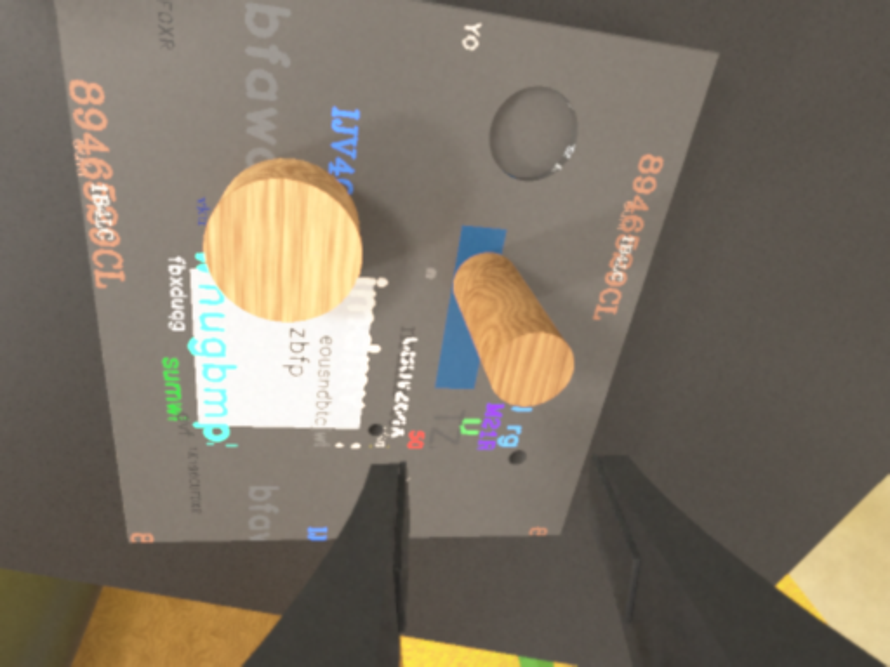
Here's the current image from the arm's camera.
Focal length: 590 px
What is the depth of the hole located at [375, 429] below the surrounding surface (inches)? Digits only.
0.2

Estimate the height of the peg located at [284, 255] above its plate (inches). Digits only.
0.8

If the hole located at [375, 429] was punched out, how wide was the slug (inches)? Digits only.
0.2

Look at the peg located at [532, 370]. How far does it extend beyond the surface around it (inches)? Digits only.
1.8

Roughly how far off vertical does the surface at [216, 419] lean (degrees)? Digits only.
90

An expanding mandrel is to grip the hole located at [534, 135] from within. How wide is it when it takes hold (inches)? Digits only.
0.9

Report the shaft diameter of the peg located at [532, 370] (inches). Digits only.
0.7

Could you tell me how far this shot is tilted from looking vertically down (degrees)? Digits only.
30

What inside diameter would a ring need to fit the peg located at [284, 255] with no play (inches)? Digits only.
1.4

